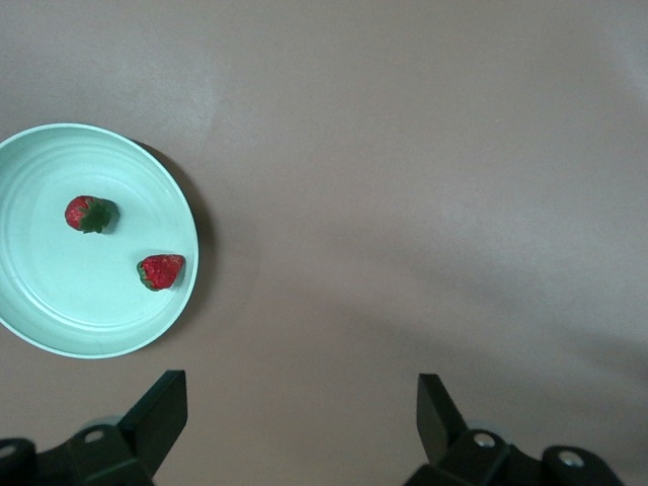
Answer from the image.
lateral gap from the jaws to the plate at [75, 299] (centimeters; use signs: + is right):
-21.8
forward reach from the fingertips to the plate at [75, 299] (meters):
0.188
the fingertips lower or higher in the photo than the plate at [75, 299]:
lower
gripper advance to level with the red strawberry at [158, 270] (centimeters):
16.0
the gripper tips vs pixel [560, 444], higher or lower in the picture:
higher
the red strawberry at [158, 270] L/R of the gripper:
left
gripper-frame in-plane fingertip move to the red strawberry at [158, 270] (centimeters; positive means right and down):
-12.8, -2.9
